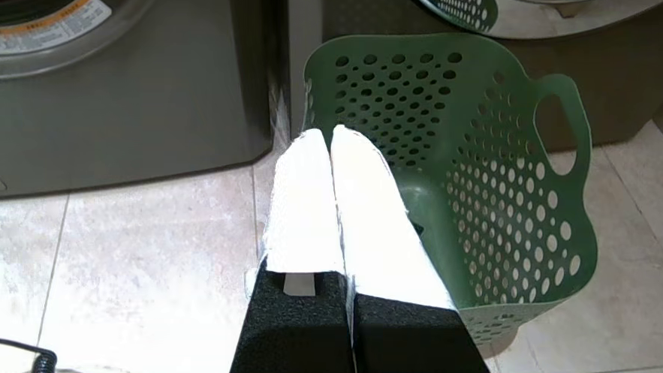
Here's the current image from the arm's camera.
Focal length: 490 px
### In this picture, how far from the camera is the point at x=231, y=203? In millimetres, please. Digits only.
837

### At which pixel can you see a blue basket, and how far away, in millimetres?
Blue basket not found.

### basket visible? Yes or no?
Yes.

